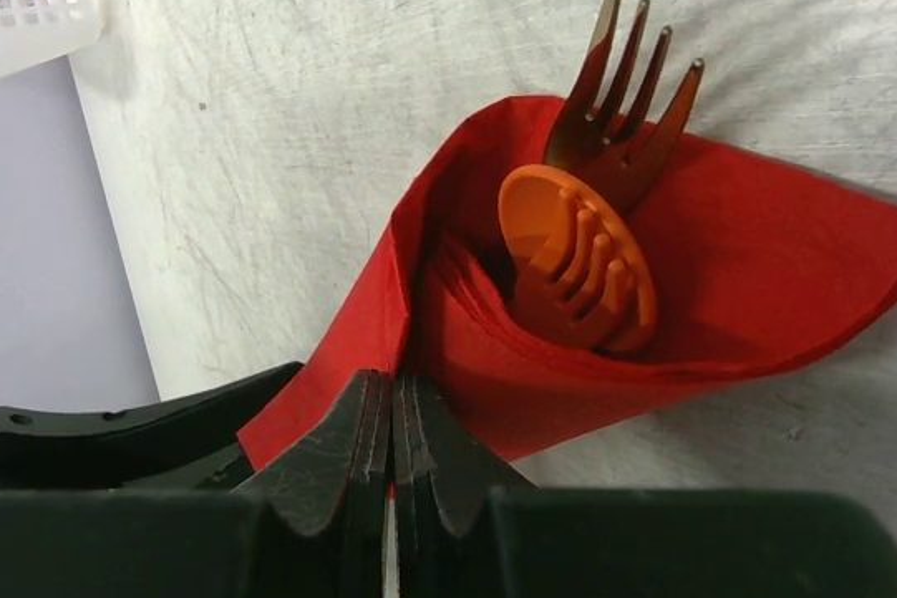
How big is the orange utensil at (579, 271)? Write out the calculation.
Real size ~ 3.1 cm
Edges: (569, 175), (587, 346)
Size in pixels = sqrt((587 - 569)**2 + (346 - 175)**2) = 172 px
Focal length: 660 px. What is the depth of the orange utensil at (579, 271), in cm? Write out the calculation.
Depth = focal length * real size / size in pixels = 660 * 3.1 / 172 = 11.9 cm
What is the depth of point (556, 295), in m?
0.12
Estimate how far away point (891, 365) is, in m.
0.09
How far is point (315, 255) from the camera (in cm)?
25.8
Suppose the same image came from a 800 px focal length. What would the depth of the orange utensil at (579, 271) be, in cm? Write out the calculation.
Depth = focal length * real size / size in pixels = 800 * 3.1 / 172 = 14.4 cm
